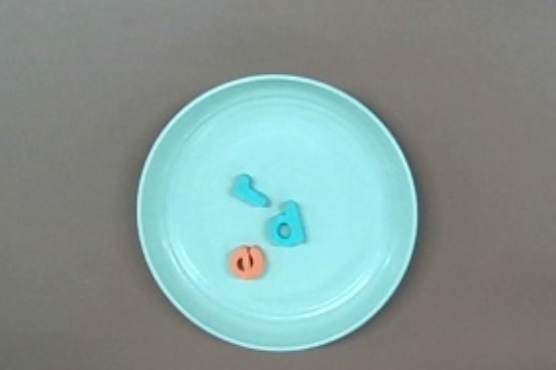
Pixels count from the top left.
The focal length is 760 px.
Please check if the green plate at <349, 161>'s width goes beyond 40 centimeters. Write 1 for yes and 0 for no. 0
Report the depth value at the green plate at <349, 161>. Around 547 millimeters.
